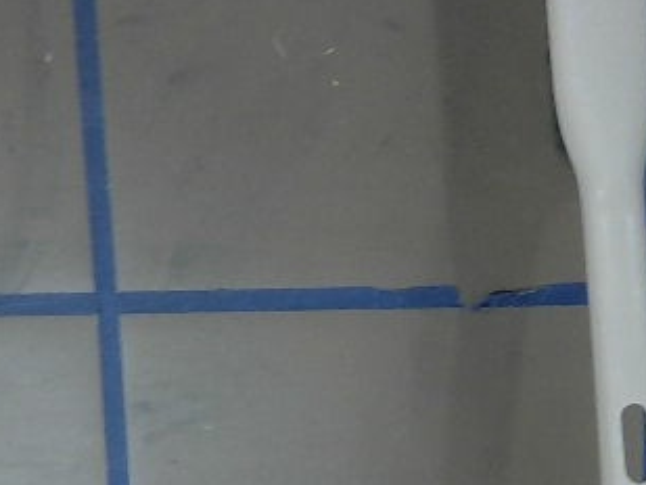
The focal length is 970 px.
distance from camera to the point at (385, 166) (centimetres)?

41.5 cm

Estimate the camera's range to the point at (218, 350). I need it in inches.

16.9 in

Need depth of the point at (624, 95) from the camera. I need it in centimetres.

34.8 cm

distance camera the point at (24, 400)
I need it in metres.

0.441 m

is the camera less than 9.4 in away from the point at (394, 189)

No

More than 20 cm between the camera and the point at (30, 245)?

Yes

